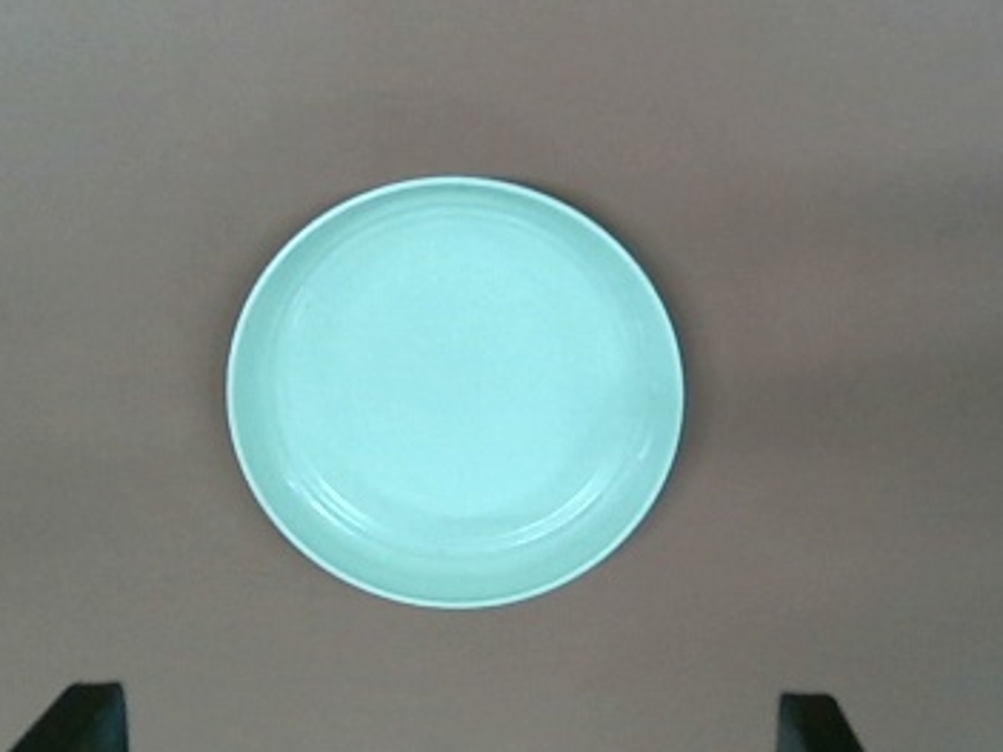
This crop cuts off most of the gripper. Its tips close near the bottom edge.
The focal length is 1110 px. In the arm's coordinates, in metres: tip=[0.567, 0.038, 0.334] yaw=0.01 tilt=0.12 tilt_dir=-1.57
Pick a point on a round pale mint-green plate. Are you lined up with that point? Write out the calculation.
Round pale mint-green plate: pixel (455, 378)
Where the gripper would land: (503, 270)
Gap right in the picture: about -0.022 m
Gap up in the picture: about -0.050 m
Picture right, in the arm's axes = (cos(yaw), sin(yaw)) = (cos(0.01), sin(0.01)) = (1.000, 0.010)
Picture up, in the arm's axes = (-sin(yaw), cos(yaw)) = (-0.010, 1.000)
Move = gap right * picture right + gap up * picture up = -0.022 * (1.000, 0.010) + (-0.050) * (-0.010, 1.000) = (-0.021, -0.050) m
Target = tip + move = (0.567, 0.038) + (-0.021, -0.050) = (0.546, -0.012) m
Distance to move = sqrt((-0.021)^2 + (-0.050)^2) = 0.054 m
Lined up (within 0.02 m)? 0.054 >= 0.02, so no
